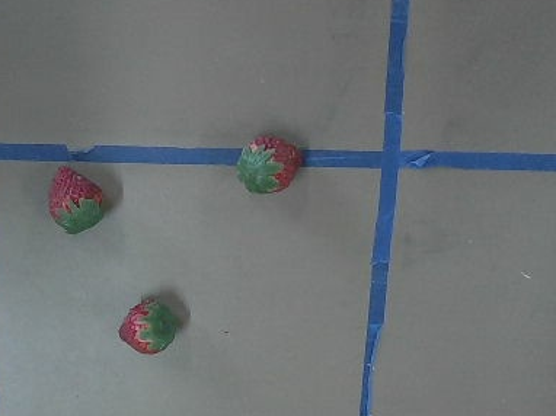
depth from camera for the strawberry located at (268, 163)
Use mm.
Maybe 363 mm.
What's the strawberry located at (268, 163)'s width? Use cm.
Probably around 3.1 cm.
